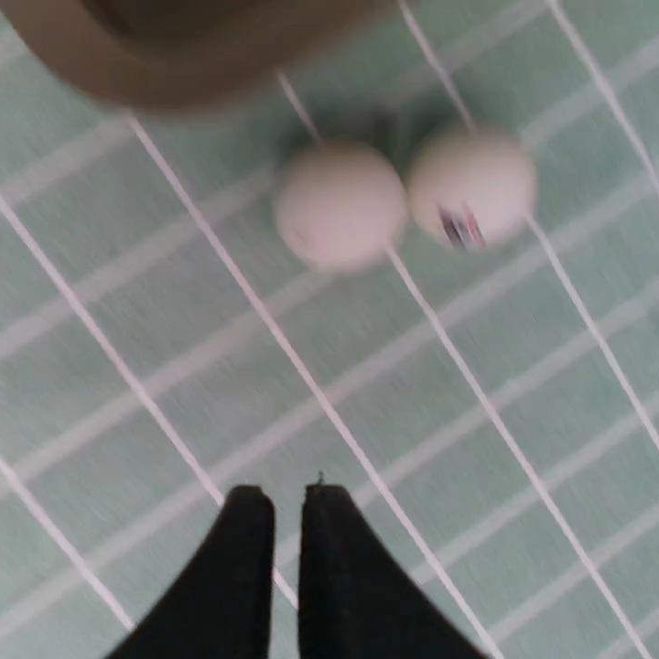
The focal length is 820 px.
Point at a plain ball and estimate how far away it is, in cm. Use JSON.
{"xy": [339, 209], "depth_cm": 26.2}
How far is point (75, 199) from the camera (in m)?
0.268
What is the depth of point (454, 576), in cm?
30.3
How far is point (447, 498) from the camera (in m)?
0.300
